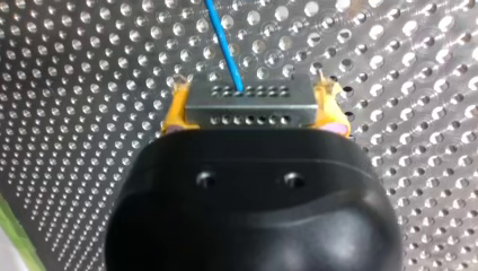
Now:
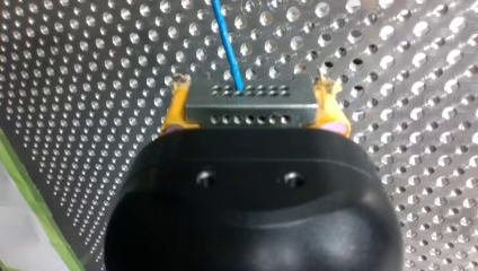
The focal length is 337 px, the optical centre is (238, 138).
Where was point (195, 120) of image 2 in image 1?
moved
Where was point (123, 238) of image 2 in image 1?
on the gripper
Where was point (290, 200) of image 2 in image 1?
on the gripper
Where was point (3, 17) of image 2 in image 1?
out of view
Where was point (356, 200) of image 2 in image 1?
on the gripper
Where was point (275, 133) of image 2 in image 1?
on the gripper
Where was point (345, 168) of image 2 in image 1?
on the gripper
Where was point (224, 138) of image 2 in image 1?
on the gripper
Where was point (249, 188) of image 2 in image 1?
on the gripper
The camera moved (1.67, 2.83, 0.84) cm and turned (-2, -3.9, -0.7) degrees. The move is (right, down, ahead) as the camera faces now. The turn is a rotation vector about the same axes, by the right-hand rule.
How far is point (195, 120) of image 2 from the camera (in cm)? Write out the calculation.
Match in image 1: it moved, so can't triangulate
Depth by eye ≈ 12.2 cm
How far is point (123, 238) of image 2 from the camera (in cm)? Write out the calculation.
Match in image 1: it moves with the camera, so can't triangulate
Depth by eye ≈ 7.7 cm
